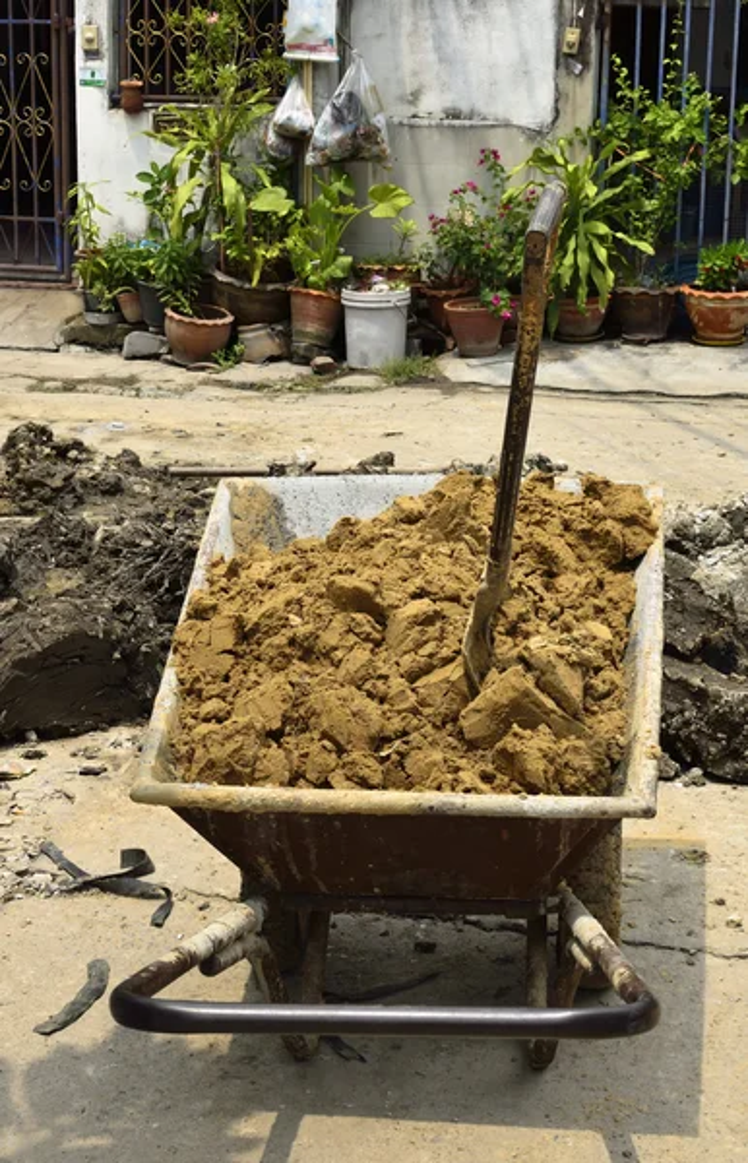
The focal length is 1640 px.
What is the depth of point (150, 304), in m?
11.406
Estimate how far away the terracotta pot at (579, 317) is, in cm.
1104.7
